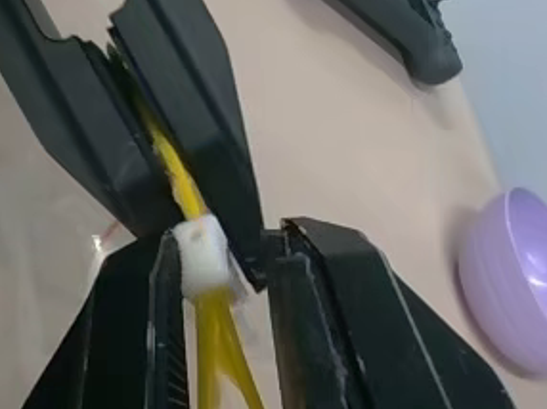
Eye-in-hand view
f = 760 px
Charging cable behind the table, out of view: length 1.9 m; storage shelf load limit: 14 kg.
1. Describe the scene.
Black gripper jaws surround a yellow strip with a small white piece on it, above a pale beige surface. A light purple bowl sits at the right, and another dark object is at the top right. Clear plastic seems to lie on the left.
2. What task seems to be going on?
The robot seems to be working the white slider along the yellow zip of a clear plastic bag.
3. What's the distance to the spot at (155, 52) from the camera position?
12.0 centimetres
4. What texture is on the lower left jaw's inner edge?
Small ridges
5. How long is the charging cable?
1.9 m
